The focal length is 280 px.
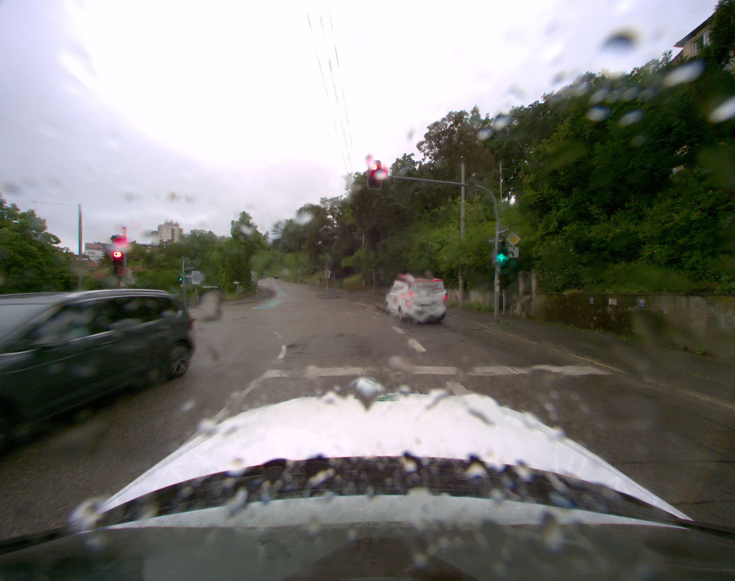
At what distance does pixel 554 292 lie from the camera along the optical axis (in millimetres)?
10242

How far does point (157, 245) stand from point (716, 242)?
96495 millimetres

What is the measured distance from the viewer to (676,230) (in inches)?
255

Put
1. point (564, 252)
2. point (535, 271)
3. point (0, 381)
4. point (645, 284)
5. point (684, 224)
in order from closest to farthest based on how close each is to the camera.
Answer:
point (0, 381)
point (684, 224)
point (645, 284)
point (564, 252)
point (535, 271)

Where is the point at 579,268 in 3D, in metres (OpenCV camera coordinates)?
(7.10, -0.70, 9.46)

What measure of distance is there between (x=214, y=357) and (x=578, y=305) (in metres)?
11.0

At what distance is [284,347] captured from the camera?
7.61 metres

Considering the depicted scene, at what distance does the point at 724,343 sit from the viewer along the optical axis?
5.45m

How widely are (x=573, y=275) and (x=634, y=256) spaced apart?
1.82 meters

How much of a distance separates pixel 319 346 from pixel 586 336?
7762 mm

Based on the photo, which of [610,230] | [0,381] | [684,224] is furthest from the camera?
[610,230]

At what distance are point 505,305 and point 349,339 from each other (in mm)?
9093

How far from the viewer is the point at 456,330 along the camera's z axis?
10.4 m

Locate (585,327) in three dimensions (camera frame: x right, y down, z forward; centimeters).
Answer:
(681, 122, 878)

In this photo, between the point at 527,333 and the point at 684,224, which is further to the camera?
the point at 527,333

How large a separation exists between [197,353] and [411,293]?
24.9 ft

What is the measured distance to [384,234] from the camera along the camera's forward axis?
34557mm

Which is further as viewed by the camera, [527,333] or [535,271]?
[535,271]

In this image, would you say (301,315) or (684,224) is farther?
(301,315)

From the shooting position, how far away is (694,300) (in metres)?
5.94

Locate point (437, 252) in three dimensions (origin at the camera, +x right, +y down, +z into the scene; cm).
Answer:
(495, -277, 2102)

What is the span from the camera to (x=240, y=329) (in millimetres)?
11791

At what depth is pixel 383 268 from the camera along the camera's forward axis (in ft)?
121
